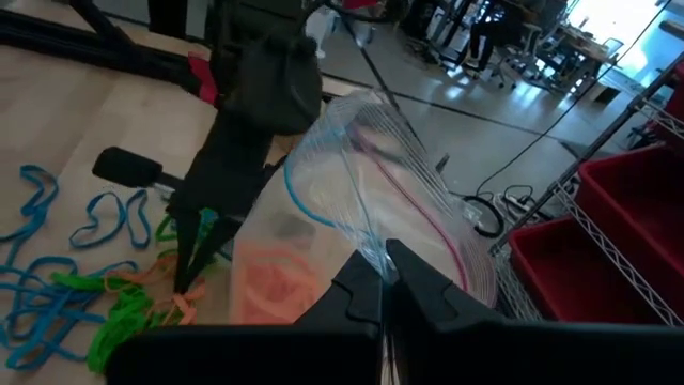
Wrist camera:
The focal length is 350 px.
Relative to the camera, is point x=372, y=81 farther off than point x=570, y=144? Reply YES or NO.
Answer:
NO
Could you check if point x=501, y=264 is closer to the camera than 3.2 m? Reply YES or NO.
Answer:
YES
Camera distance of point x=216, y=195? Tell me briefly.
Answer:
It's roughly 0.27 m from the lens.
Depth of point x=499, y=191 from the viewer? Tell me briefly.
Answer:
Maybe 2.38 m.
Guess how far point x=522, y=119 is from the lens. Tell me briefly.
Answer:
Roughly 3.78 m.
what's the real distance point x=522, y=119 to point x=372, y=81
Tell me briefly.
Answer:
I get 1.85 m.
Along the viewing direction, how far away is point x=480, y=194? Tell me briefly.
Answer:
The camera is 2.22 m from point x=480, y=194.
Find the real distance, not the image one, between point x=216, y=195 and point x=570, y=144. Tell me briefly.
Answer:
Approximately 4.17 m.
